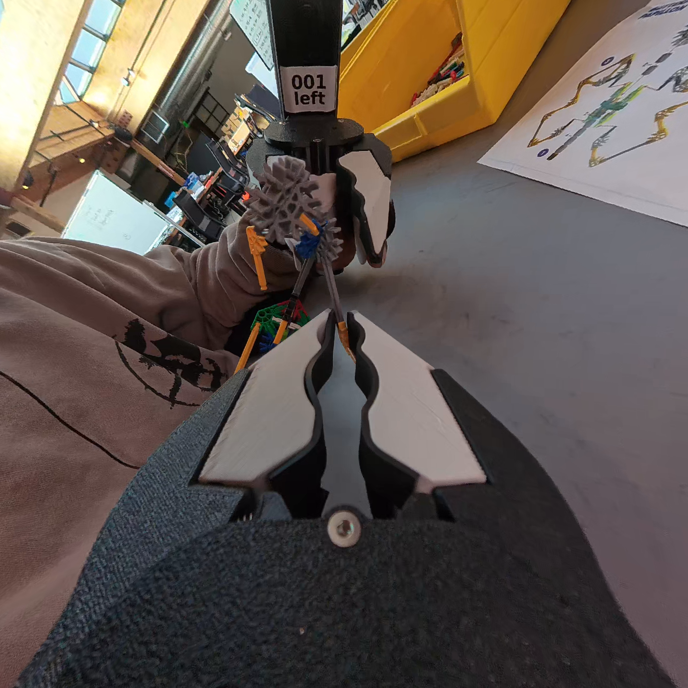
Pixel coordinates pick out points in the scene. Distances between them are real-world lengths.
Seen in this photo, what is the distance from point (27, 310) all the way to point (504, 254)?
14.70 inches

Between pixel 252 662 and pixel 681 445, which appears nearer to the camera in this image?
pixel 252 662

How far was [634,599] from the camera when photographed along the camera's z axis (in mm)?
91

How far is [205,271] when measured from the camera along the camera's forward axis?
0.39 m

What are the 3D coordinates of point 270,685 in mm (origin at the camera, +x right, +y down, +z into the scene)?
(-9, 43, 37)

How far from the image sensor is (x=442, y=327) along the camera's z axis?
19.7 cm

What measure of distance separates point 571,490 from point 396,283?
18.7cm

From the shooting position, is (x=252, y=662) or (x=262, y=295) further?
(x=262, y=295)

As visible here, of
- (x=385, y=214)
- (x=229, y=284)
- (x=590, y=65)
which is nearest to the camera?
(x=385, y=214)

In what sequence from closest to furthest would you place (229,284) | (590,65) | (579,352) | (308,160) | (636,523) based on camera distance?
(636,523)
(579,352)
(308,160)
(590,65)
(229,284)

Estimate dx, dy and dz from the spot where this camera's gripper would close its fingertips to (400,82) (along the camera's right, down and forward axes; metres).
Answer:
(0.081, -0.362, 0.263)

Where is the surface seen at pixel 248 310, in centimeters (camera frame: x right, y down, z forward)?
(-14.1, -4.9, 42.7)

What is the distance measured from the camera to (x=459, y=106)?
0.863 feet

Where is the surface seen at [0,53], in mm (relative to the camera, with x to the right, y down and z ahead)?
(-3991, -3372, 3351)

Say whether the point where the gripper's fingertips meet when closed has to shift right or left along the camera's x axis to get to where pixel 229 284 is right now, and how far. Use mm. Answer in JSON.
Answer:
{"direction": "left", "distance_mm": 150}

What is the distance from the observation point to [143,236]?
275.4cm

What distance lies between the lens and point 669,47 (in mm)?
182

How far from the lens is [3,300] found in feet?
0.77

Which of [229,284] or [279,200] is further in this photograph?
[229,284]

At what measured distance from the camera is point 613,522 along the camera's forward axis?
0.334 feet

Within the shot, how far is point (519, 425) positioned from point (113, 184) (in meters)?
3.42

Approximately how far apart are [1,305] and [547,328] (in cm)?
39.1

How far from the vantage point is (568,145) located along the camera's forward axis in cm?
20.1

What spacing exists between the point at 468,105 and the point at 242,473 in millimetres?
338

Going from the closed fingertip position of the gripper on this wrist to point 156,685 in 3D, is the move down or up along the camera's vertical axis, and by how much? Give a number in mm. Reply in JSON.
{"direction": "down", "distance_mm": 57}

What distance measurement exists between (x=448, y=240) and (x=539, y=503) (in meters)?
0.22

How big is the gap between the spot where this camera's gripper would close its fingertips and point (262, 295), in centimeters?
26.9
